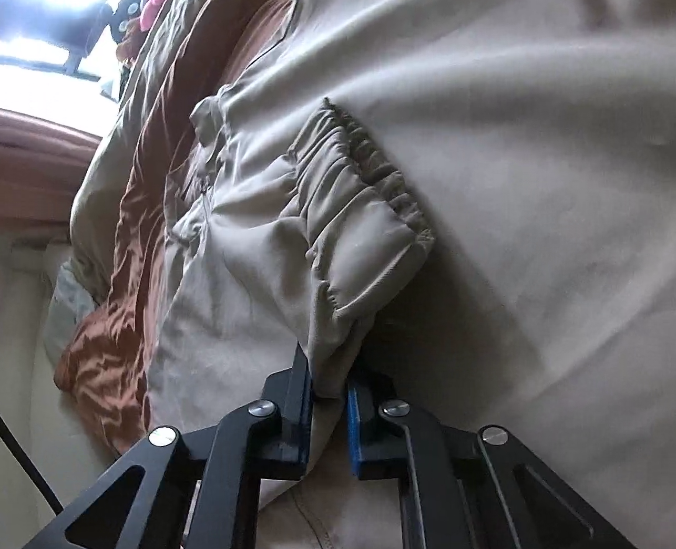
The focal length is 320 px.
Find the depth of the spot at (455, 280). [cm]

Roughly 10.3cm.

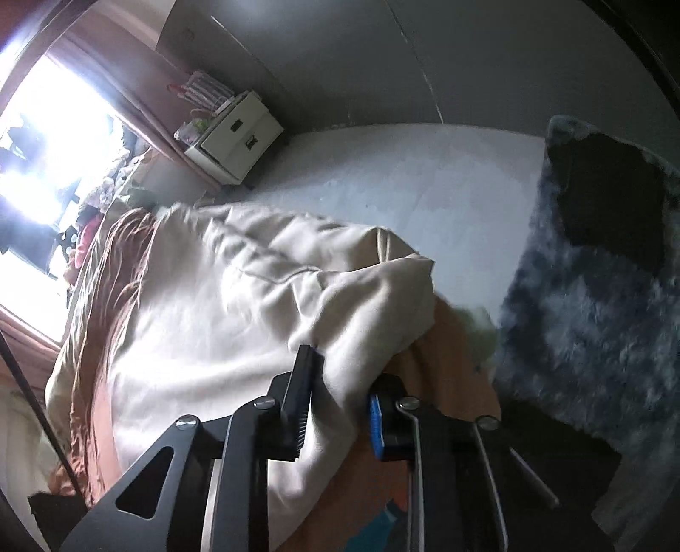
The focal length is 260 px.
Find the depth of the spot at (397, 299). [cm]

Roughly 11.4cm.

